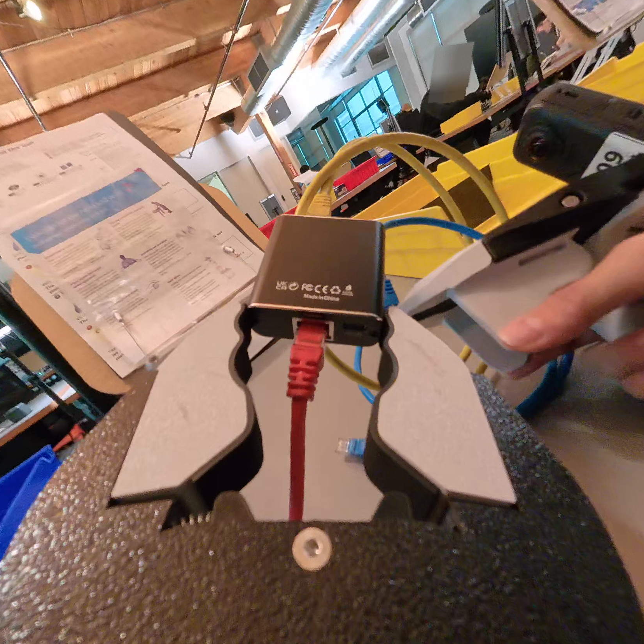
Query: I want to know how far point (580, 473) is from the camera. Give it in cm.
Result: Estimated at 15.6 centimeters.
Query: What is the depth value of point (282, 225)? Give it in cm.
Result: The camera is 14.4 centimeters from point (282, 225).
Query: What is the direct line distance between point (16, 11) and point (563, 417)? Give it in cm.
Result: They're about 473.2 centimeters apart.
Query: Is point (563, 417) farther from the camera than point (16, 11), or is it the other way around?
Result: It would be point (16, 11).
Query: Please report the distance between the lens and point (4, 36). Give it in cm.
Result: It's about 293.5 centimeters away.
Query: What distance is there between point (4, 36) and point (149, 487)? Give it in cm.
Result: 489.7 centimeters
